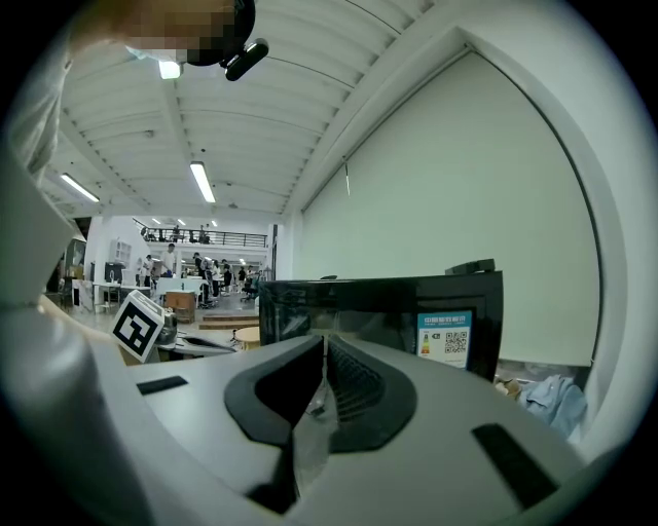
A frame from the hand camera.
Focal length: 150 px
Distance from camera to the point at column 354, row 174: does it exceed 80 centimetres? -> Yes
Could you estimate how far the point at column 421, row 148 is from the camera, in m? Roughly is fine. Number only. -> 0.89
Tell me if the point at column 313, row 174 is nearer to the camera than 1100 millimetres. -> No
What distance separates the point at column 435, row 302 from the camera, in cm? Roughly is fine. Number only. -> 17
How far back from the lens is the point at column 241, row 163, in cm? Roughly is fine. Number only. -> 203
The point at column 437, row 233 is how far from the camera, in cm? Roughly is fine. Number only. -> 84
